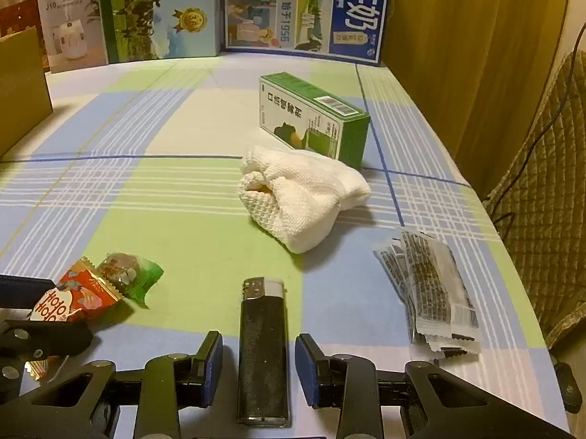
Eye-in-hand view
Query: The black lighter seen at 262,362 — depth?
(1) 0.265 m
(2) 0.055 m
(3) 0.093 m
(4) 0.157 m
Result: 4
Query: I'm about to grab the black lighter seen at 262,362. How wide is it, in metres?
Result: 0.023 m
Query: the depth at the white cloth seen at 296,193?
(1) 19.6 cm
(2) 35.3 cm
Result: 1
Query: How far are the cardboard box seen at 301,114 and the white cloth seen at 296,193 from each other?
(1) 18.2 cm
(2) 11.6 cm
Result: 2
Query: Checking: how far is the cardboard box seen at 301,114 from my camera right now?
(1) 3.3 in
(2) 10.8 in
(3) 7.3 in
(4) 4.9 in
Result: 2
